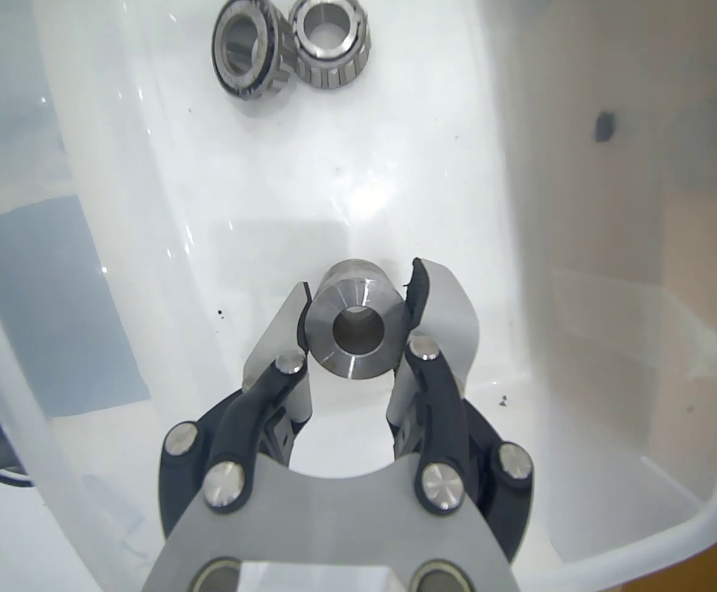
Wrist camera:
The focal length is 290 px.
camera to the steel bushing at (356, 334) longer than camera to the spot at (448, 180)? Nope
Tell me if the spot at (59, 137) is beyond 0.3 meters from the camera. Nope
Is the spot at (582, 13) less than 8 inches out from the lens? Yep
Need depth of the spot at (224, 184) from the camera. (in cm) 13.9 centimeters
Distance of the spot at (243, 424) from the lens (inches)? 2.7 inches
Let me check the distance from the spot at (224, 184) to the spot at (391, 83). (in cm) 9.4 centimeters
